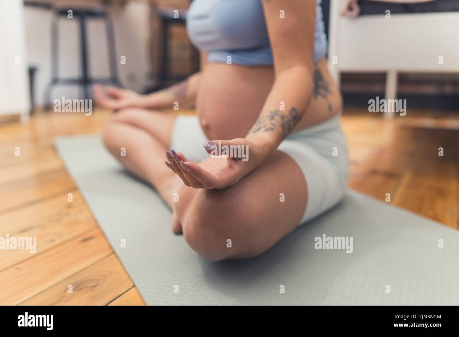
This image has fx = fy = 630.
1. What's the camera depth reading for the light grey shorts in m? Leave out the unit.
1.40
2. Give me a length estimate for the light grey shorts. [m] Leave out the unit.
0.41
